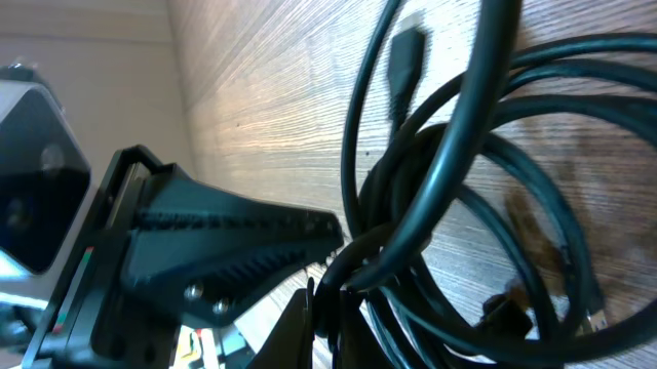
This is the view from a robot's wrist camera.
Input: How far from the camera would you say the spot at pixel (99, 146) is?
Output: 73.2 centimeters
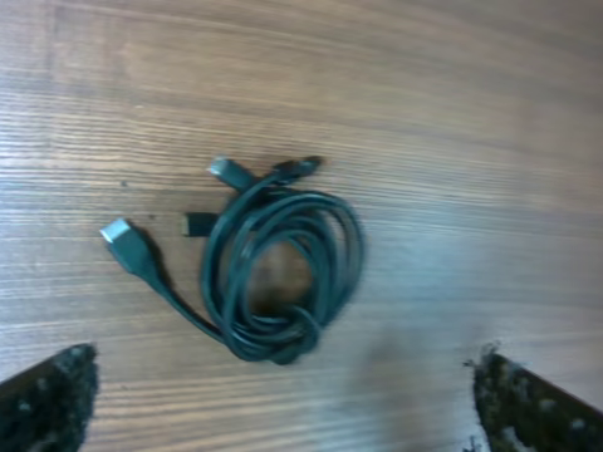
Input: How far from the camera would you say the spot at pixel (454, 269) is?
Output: 34.3 centimeters
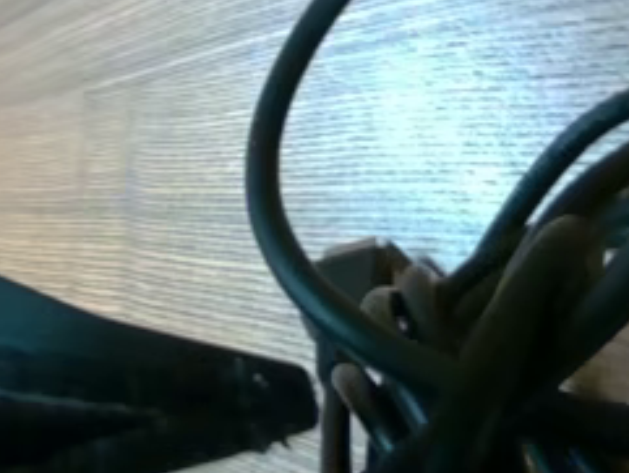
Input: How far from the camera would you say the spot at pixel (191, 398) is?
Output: 12.3 centimeters
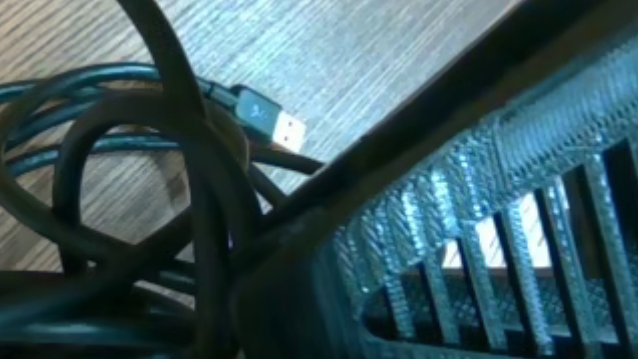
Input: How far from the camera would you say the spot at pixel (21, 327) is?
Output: 10.0 centimeters
